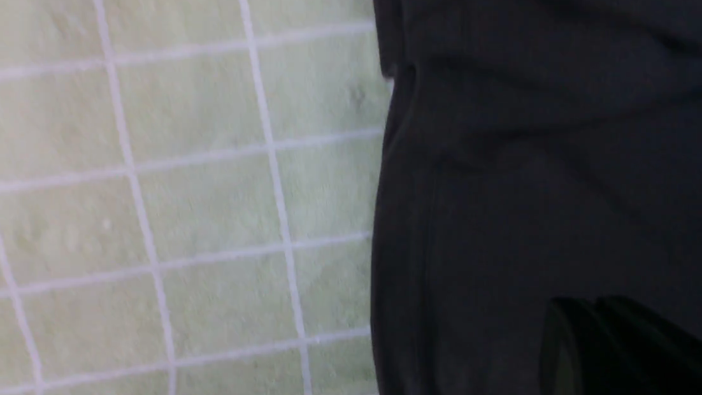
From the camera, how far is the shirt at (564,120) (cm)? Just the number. 20.7
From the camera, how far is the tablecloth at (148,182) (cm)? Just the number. 20.8
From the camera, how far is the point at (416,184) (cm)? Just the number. 20.8
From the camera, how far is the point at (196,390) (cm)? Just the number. 21.8
